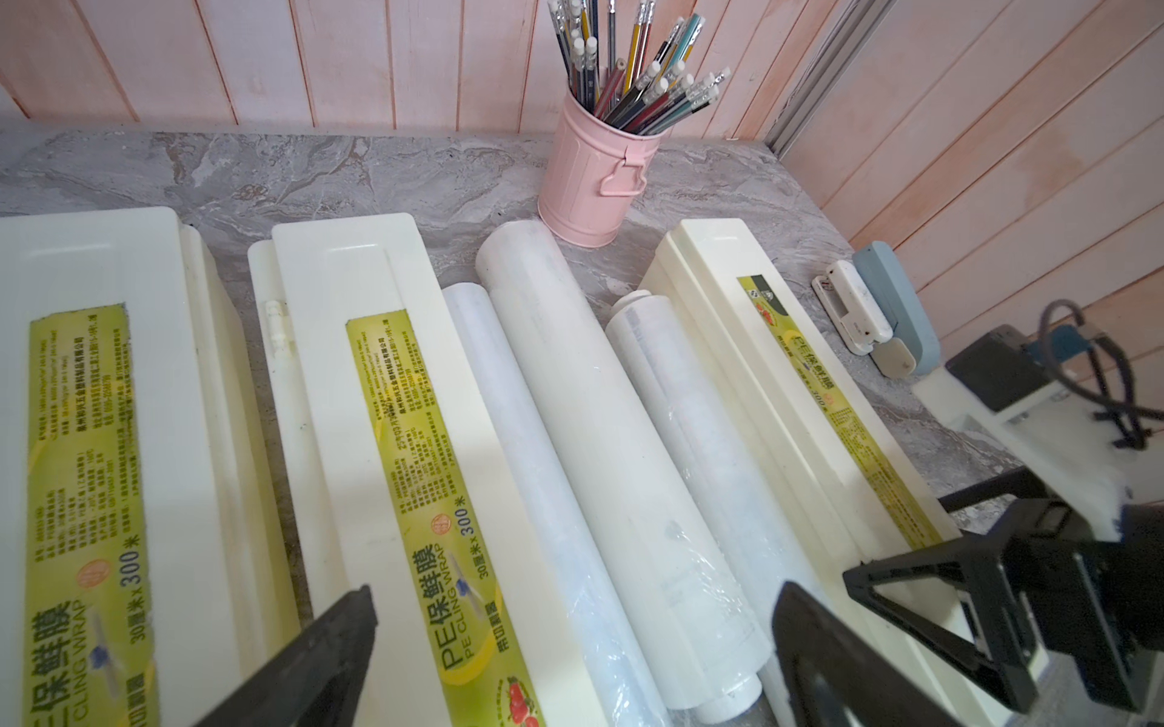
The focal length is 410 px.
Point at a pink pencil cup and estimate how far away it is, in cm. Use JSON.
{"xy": [596, 175], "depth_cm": 35.2}
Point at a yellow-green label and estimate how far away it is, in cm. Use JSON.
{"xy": [479, 660], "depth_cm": 15.3}
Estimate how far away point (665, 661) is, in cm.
20.9
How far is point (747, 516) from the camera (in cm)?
26.1
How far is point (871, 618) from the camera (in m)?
0.24
